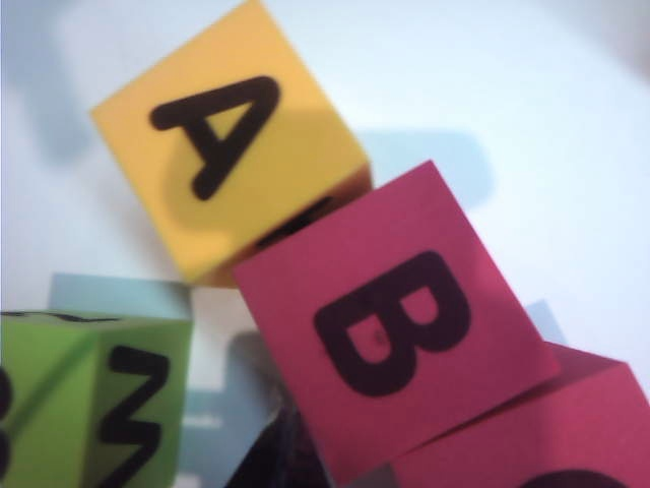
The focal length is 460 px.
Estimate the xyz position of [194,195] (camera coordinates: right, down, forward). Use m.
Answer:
(-0.031, -0.011, 0.106)

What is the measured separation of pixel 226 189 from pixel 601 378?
3.38 inches

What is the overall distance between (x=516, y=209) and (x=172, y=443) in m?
0.13

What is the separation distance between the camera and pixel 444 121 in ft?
0.50

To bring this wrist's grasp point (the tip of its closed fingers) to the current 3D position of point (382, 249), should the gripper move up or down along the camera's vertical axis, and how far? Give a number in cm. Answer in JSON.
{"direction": "up", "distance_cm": 3.6}

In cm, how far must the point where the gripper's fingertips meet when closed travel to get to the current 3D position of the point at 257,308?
2.4

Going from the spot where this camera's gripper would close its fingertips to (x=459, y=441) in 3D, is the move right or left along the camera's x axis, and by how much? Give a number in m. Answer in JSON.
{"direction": "right", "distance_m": 0.034}

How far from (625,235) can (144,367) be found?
0.14m

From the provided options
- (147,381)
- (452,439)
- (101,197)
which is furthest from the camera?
(101,197)

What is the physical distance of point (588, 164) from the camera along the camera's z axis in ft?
0.47

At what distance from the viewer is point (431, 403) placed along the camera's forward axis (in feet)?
0.29

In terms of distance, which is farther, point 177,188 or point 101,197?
point 101,197

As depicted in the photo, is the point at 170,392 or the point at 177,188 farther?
the point at 170,392

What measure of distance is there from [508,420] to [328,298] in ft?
0.14

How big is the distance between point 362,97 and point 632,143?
86 mm

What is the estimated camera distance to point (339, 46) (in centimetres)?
16.0

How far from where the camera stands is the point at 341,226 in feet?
0.32

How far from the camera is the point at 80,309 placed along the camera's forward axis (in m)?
0.16

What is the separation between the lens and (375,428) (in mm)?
90

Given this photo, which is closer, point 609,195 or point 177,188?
point 177,188

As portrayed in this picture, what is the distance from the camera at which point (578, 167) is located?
145mm

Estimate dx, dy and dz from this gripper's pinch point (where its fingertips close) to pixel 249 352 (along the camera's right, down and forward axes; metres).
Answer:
(-0.018, -0.001, 0.056)

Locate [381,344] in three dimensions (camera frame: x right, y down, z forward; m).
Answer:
(0.010, 0.020, 0.093)

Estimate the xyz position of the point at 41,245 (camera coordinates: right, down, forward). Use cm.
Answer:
(-10.4, 0.1, 16.6)

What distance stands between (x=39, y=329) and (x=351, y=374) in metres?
0.07

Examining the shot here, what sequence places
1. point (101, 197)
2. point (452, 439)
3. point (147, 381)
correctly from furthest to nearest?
point (101, 197) → point (147, 381) → point (452, 439)

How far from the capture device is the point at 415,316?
92 millimetres
